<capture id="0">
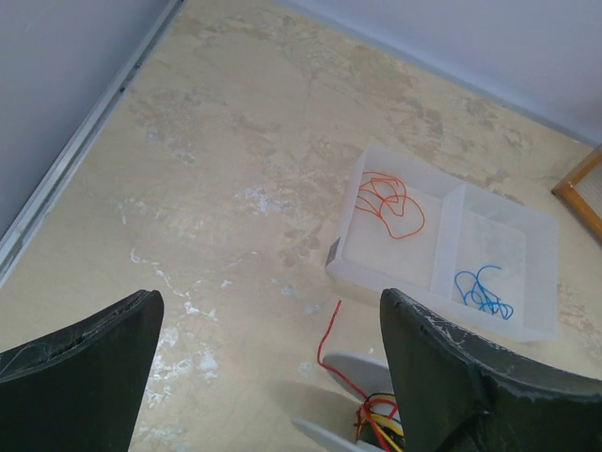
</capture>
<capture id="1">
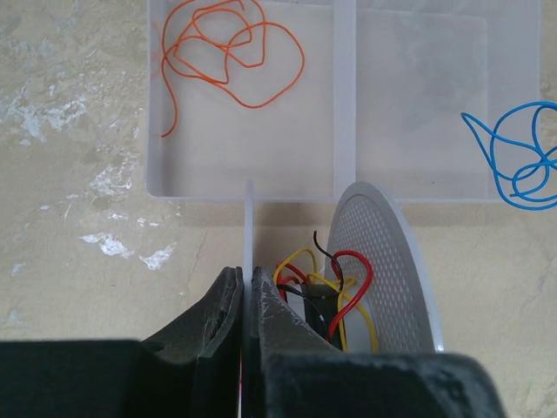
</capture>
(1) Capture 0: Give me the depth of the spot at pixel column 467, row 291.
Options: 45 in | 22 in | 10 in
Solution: 22 in
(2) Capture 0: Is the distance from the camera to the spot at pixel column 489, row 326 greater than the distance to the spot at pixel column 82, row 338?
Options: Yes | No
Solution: Yes
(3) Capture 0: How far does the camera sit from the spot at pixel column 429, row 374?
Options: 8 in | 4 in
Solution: 4 in
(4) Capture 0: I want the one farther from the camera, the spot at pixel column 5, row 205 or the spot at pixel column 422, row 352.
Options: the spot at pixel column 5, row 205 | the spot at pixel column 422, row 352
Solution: the spot at pixel column 5, row 205
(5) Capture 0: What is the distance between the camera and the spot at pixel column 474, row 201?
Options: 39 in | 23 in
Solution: 23 in
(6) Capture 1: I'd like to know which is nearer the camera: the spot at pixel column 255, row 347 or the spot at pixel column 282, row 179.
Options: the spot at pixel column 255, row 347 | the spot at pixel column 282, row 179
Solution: the spot at pixel column 255, row 347
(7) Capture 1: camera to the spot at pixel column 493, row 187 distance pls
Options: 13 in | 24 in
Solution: 13 in
